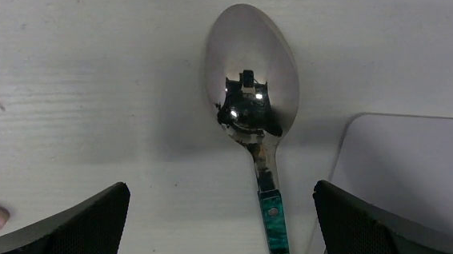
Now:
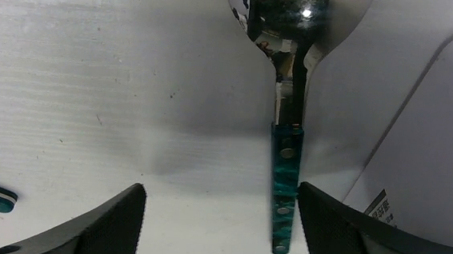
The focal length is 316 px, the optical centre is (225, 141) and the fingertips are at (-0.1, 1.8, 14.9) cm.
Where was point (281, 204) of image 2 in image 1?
out of view
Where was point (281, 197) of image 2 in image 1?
[277, 250]
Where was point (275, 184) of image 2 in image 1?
[270, 240]
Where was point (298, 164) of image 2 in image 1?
[283, 220]
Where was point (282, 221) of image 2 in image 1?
out of view
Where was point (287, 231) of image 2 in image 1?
out of view
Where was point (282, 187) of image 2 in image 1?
[275, 241]
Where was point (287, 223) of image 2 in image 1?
out of view
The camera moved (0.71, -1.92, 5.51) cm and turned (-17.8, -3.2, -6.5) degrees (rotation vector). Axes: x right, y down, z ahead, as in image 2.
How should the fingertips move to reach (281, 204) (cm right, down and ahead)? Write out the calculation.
In image 1: out of view, so can't triangulate
Estimated depth ≈ 15.7 cm
Right of the camera = (x - centre x) × depth / focal length = (281 - 225) × 15.7 / 316 = 2.8 cm
Down from the camera = (y - centre y) × depth / focal length = (204 - 141) × 15.7 / 316 = 3.1 cm
Offset = (right, down, depth) - fingertips = (2.8, 3.1, 15.7) - (-0.1, 1.8, 14.9) = (2.9, 1.3, 0.8) cm
Is that point where the fingertips would close? maybe
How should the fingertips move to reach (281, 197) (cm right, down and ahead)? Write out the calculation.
In image 1: (277, 250)
Lens distortion: small
Without the rotation = (277, 250) rotated by (17.8, 3.2, 6.5) degrees = (285, 154)
Parallax in y = 154 - 197 = -43 px
Pixels from centre = 154 - 141 = 13 px
Depth = (focal length × move down - pixels from centre × move ahead) / parallax = (316 × (-1.92) - 13 × 5.51) / (-43) = (-606.72 - 71.63) / (-43) = -678.35 / (-43) = 15.8 cm
Right of the camera = (x - centre x) × depth / focal length = (281 - 225) × 15.8 / 316 = 2.8 cm
Down from the camera = (y - centre y) × depth / focal length = (197 - 141) × 15.8 / 316 = 2.8 cm
Offset = (right, down, depth) - fingertips = (2.8, 2.8, 15.8) - (-0.1, 1.8, 14.9) = (2.9, 1.0, 0.9) cm
Is that point where the fingertips would close? maybe
